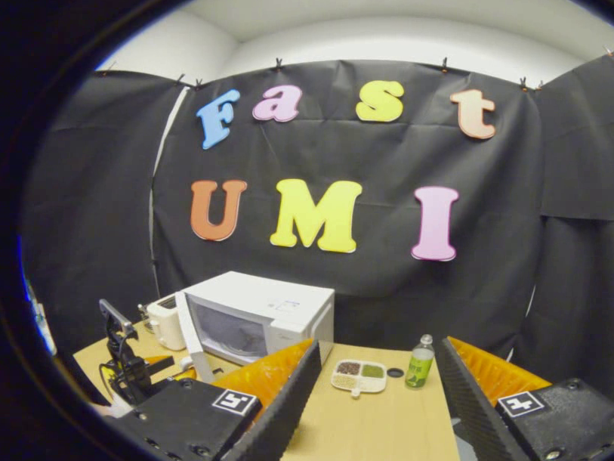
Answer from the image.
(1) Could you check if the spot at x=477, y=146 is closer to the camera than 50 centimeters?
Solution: nope
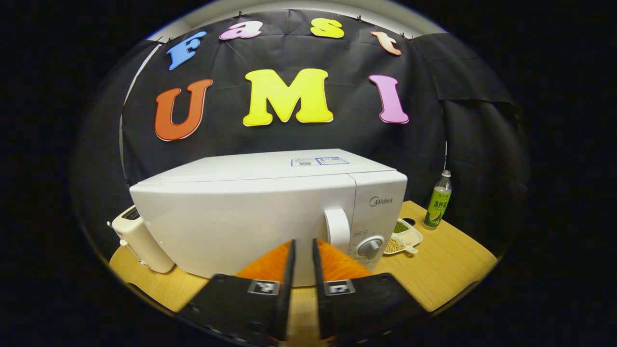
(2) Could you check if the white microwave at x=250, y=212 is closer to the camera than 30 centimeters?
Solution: yep
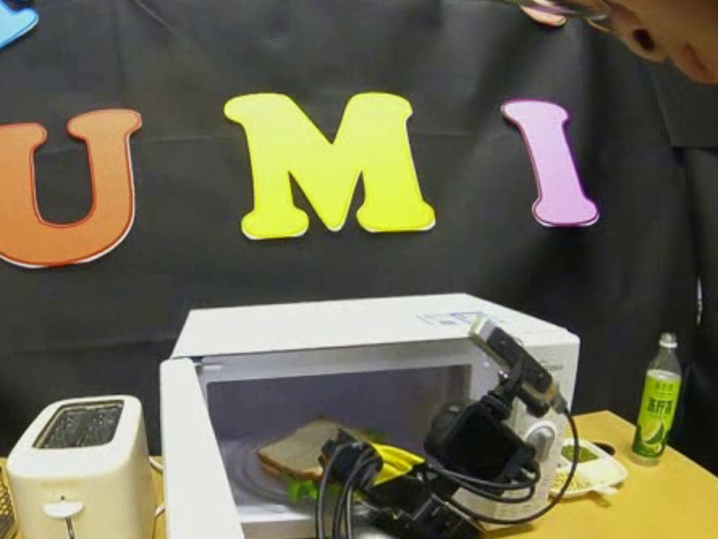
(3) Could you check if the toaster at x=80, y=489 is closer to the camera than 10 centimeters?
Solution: nope
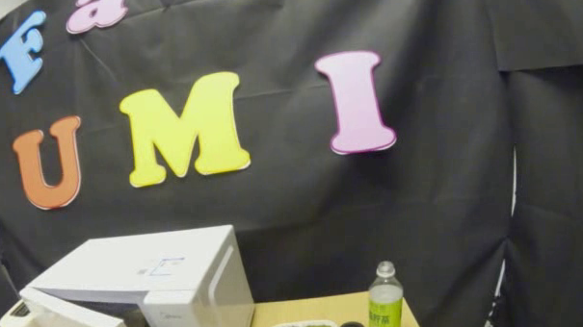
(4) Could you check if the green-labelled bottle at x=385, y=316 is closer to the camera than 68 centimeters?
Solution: yep
